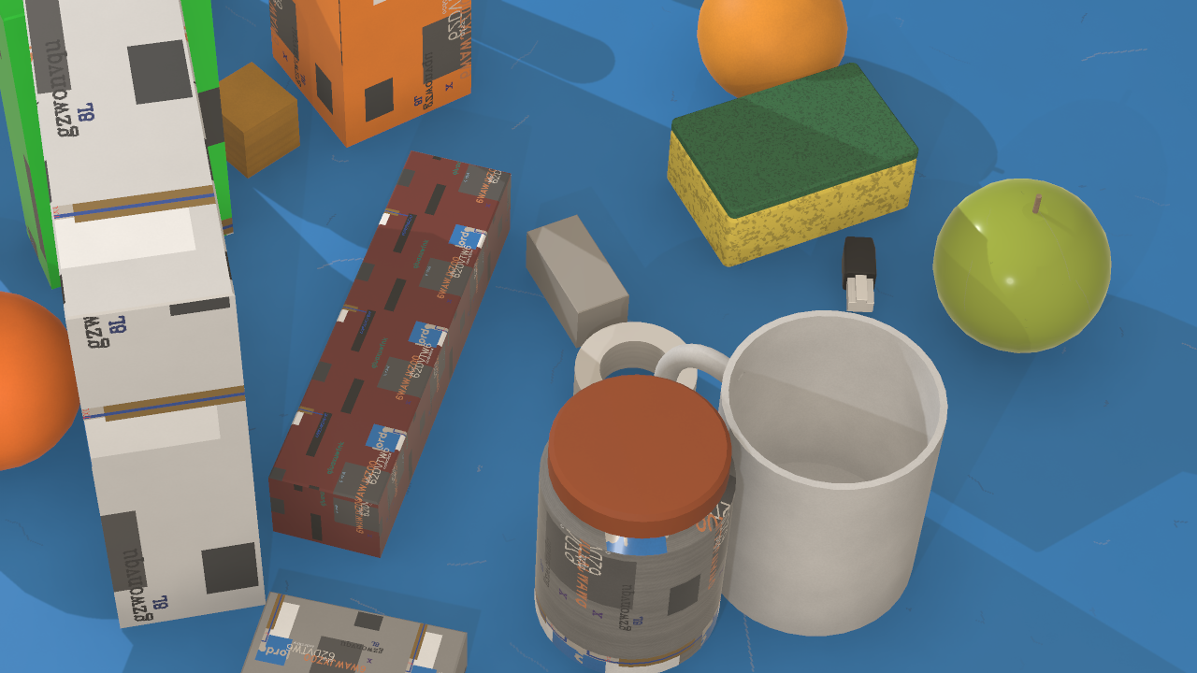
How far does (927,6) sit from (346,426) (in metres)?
0.41

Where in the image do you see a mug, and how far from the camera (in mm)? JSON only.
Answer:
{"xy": [830, 430], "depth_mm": 1155}

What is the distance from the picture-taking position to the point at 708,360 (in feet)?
3.60

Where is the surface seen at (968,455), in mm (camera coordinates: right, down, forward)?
(162, 52, 1185)

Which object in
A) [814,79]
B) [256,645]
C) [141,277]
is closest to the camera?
[141,277]

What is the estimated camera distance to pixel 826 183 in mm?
1230

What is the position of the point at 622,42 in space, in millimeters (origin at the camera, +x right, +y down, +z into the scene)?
(12, -145, 1337)

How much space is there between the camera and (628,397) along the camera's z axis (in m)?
1.05

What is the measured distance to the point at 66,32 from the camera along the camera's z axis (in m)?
1.04

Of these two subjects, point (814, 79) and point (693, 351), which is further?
point (814, 79)

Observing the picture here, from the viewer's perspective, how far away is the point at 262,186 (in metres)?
1.27

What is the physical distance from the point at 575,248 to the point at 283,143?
157mm

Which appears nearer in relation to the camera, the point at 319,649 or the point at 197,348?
the point at 197,348

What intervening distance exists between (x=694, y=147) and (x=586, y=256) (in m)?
0.07

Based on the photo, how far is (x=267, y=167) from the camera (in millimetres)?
1275

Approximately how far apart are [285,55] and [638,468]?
36.8cm

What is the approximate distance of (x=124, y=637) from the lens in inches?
43.64

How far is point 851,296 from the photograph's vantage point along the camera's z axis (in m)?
1.23
